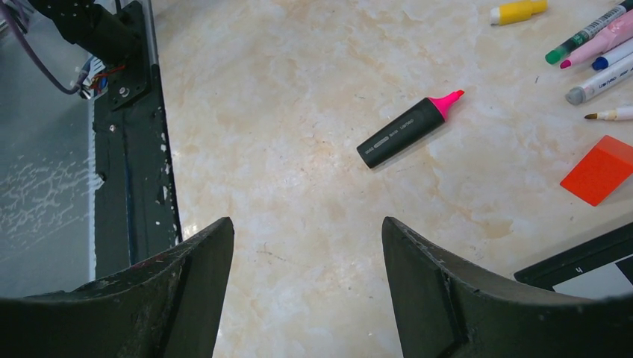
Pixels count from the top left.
Measured from the camera, the spot at x=567, y=73 is 9.8 inches away.
Of the spot at x=120, y=58 and the spot at x=337, y=106, the shallower in depth is the spot at x=337, y=106.
Comparing the spot at x=265, y=206 and the spot at x=202, y=34, the smaller distance from the camera belongs to the spot at x=265, y=206.
From the spot at x=120, y=58 to the spot at x=433, y=94 it is 17.0 inches.
In the real scene, the spot at x=567, y=73 and the spot at x=202, y=34 are separated by 16.3 inches, point to point.
Looking through the camera, the spot at x=433, y=94 is about 11.2 inches away.
